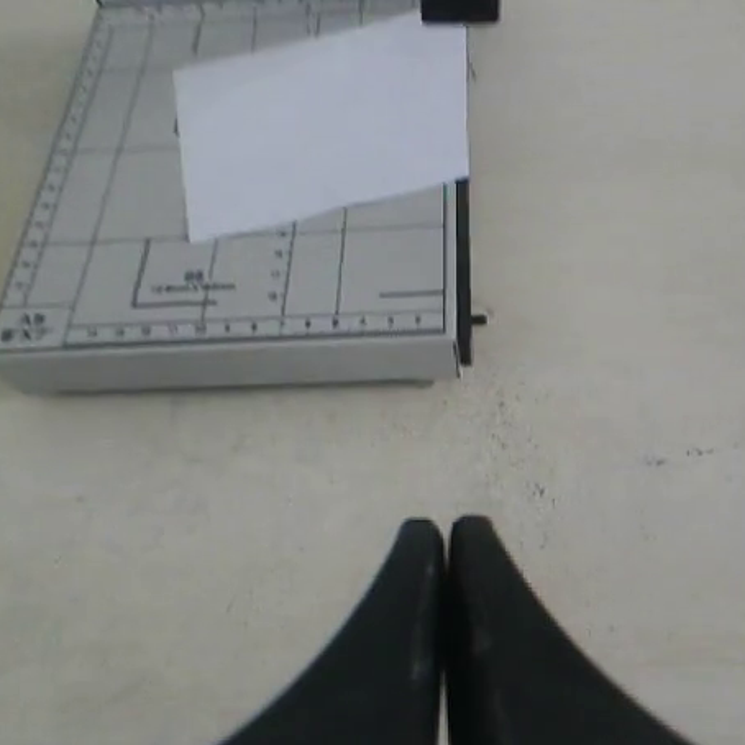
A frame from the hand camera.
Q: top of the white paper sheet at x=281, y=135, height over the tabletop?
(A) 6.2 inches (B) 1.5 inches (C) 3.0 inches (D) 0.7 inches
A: B
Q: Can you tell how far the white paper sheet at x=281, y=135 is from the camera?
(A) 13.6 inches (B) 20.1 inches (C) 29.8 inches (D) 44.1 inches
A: A
